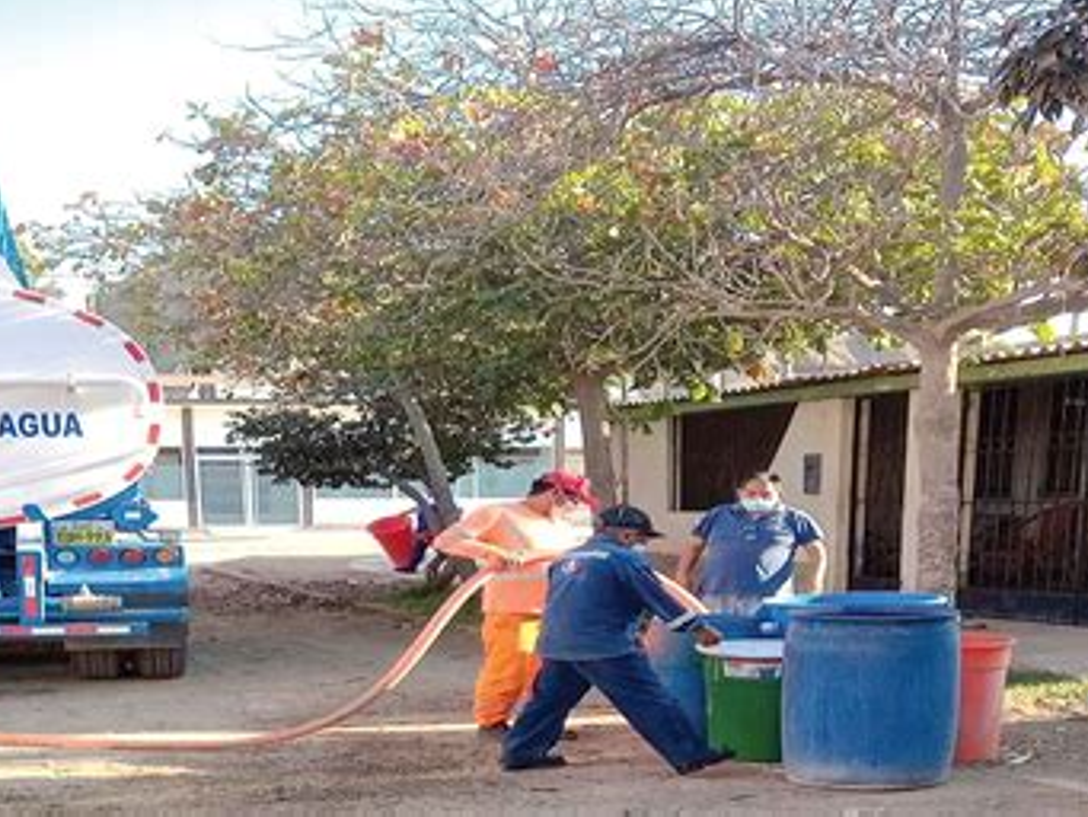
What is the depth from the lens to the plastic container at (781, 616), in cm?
672.5
